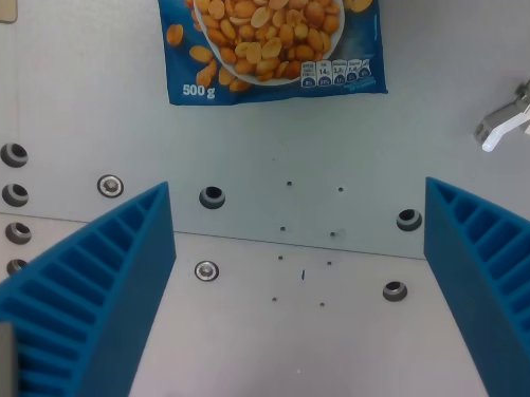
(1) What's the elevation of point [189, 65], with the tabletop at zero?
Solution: approx. 1.8 centimetres
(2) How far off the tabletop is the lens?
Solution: approx. 40.0 centimetres
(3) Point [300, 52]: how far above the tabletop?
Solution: approx. 2.6 centimetres
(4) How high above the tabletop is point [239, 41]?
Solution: approx. 2.4 centimetres
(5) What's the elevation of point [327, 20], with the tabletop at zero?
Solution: approx. 2.9 centimetres
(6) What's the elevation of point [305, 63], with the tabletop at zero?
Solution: approx. 2.7 centimetres
